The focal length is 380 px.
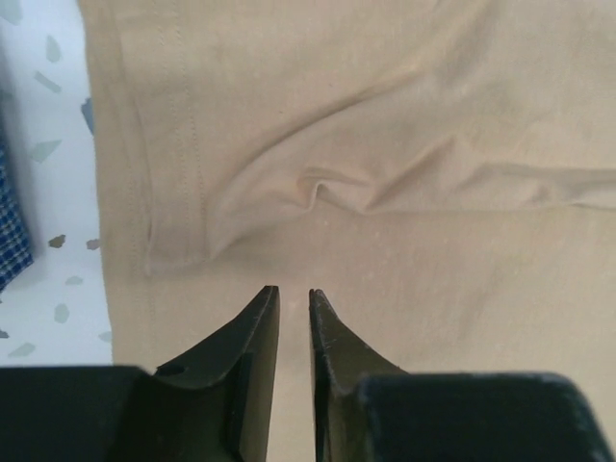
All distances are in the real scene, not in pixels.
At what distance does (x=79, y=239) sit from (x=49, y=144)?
4.4 cm

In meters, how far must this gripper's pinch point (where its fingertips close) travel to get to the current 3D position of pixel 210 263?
0.059

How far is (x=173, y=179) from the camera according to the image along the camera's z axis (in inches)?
6.74

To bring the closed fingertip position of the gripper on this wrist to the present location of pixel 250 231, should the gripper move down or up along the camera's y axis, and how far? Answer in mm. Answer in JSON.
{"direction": "up", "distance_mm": 26}

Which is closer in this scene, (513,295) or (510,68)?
(510,68)

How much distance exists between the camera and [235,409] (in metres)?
0.061

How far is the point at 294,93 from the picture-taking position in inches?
6.54

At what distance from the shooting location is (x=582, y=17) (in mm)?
171

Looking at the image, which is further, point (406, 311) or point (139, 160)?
point (406, 311)

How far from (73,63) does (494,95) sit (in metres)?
0.186

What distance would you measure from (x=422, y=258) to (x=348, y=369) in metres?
0.139

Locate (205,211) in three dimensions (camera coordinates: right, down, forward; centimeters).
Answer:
(-5.2, -1.1, 17.8)

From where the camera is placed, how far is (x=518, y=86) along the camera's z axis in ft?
0.581

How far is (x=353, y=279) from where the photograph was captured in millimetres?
200

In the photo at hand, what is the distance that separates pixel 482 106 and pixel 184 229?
6.08 inches

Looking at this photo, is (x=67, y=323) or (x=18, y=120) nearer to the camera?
(x=18, y=120)

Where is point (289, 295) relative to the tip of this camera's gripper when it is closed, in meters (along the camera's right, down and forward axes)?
(-0.005, 0.008, 0.051)

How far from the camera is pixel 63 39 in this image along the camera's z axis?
14.8 centimetres

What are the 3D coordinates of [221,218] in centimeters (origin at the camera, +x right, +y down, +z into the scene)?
(-4.4, -0.8, 18.0)

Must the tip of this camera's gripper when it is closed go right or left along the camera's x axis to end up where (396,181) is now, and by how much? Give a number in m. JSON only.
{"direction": "right", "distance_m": 0.049}

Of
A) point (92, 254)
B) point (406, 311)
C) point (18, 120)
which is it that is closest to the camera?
point (18, 120)

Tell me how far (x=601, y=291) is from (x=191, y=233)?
9.42 inches

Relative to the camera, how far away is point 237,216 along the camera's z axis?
181mm

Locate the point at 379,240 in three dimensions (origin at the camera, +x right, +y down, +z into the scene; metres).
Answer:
(0.034, 0.003, 0.195)

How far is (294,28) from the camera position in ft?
0.516

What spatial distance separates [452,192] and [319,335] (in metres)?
0.128

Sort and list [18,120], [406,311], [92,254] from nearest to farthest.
[18,120], [92,254], [406,311]
